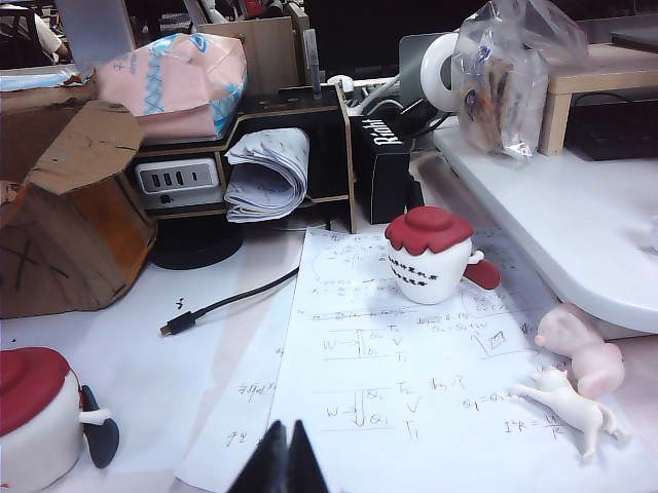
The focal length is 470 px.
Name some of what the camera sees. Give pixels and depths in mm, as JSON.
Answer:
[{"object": "box", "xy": [62, 227], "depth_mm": 349}]

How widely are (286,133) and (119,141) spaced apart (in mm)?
207

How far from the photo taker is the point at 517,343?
0.335 metres

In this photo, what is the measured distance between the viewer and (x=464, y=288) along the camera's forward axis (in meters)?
0.399

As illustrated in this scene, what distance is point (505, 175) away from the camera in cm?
47.1

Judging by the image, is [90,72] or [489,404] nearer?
[489,404]

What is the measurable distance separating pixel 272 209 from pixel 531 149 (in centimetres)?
28.3

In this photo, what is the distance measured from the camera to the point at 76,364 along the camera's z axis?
34.9 centimetres

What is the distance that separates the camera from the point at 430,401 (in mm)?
294

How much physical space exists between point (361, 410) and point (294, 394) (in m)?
0.046

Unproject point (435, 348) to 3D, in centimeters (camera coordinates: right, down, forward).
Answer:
(7.2, 7.4, 33.5)

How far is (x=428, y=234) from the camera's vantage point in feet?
1.149

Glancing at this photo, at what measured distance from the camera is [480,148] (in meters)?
0.519

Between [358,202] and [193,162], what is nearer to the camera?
[193,162]

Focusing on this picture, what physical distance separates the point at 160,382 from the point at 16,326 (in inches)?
6.53

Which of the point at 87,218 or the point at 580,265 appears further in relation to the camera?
the point at 87,218

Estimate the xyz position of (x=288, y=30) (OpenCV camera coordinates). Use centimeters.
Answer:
(-6.0, -27.5, 60.1)

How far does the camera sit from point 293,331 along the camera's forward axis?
363mm
